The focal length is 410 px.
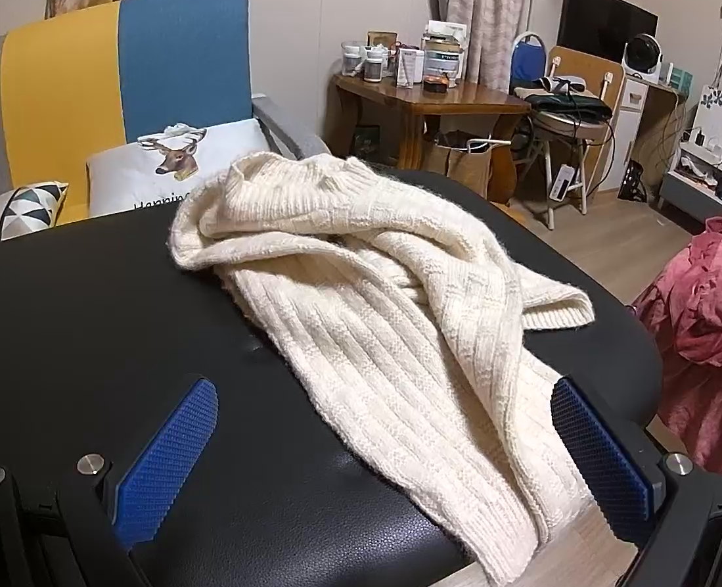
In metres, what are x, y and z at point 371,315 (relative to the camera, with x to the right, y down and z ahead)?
(0.009, 0.018, 0.339)

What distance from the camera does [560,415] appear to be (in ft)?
0.33

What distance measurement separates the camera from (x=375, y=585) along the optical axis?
21.3cm

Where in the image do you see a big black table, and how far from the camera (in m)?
(60,349), 0.328 m

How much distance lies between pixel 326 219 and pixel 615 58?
2.37m

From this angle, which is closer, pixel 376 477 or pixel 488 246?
pixel 376 477

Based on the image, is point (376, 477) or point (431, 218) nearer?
point (376, 477)

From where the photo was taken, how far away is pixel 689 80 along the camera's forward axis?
161.1cm

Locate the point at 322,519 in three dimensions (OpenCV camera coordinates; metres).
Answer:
(-0.027, 0.152, 0.240)

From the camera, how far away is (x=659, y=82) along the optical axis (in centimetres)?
166.9

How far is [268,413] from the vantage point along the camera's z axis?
0.30 metres

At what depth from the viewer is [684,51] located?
5.054ft

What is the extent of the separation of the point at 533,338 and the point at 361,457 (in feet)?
0.70

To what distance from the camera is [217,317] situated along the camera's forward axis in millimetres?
384

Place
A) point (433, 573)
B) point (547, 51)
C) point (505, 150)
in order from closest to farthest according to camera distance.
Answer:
1. point (433, 573)
2. point (505, 150)
3. point (547, 51)

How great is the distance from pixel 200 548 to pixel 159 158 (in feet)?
2.94

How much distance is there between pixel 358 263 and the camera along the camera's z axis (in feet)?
1.12

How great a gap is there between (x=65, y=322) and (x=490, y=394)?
16.75 inches

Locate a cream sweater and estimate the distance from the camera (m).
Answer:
[389, 323], 0.336 m
